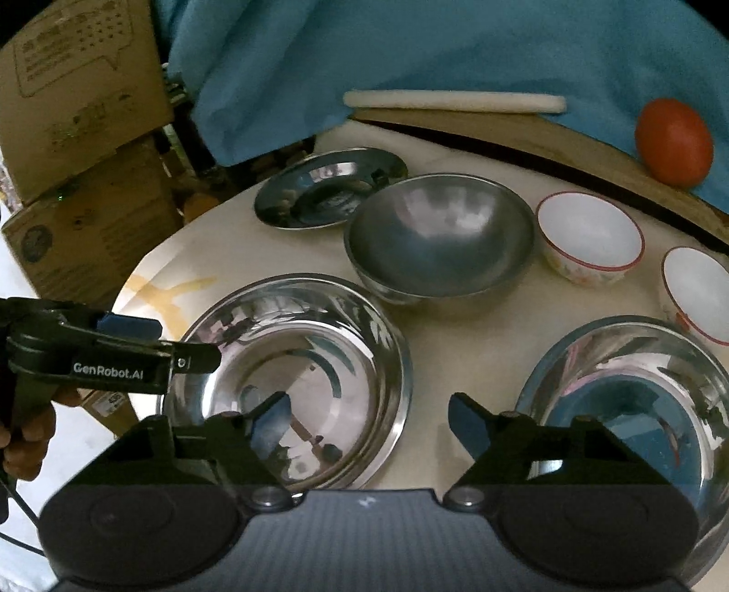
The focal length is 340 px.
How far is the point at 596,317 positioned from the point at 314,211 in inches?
9.70

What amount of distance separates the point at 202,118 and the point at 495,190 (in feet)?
0.864

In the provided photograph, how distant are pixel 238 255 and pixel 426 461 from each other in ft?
0.726

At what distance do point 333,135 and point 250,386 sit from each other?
29.2 centimetres

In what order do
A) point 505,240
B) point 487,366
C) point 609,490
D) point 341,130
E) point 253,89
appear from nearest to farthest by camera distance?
point 609,490, point 487,366, point 505,240, point 253,89, point 341,130

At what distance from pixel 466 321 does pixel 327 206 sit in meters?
0.176

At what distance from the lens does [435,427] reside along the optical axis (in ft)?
0.522

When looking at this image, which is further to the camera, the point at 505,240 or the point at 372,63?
the point at 372,63

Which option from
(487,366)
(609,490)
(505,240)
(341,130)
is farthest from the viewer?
(341,130)

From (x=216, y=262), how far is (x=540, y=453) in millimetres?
277

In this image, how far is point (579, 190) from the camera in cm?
23.6

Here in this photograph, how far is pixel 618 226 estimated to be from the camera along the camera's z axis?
196 millimetres

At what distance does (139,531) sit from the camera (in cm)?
3.8

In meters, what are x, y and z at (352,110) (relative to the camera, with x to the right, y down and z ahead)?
(-0.014, -0.223, 0.314)

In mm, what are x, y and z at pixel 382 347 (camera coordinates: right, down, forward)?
(8, 15, 171)

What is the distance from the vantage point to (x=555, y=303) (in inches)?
7.45

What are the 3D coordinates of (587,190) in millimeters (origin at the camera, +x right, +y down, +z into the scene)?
(196, -112, 234)

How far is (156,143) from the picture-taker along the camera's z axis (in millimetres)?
251

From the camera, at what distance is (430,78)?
0.883 feet

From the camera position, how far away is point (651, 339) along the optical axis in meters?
0.133

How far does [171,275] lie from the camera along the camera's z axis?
0.863ft

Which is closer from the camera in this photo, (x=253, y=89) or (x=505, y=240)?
(x=505, y=240)

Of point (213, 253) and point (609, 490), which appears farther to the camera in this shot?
point (213, 253)
